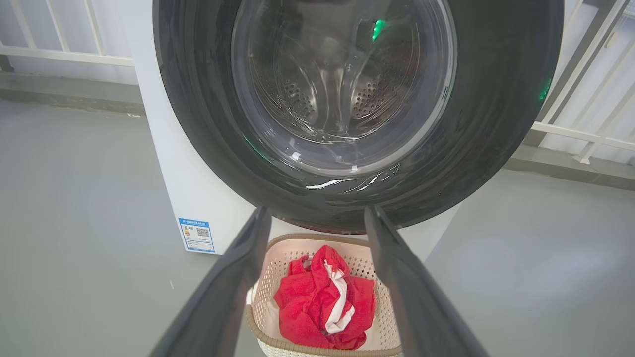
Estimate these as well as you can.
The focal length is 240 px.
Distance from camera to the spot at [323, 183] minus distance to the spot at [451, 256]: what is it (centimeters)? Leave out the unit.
-33.8
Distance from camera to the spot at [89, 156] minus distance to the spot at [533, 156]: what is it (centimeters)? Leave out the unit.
-49.0
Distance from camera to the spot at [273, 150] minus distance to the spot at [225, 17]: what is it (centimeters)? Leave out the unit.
11.5
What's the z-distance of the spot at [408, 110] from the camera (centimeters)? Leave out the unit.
42.0
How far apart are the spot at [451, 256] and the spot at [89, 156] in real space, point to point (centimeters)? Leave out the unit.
142.8
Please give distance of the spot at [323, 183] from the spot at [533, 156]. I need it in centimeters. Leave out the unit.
163.9
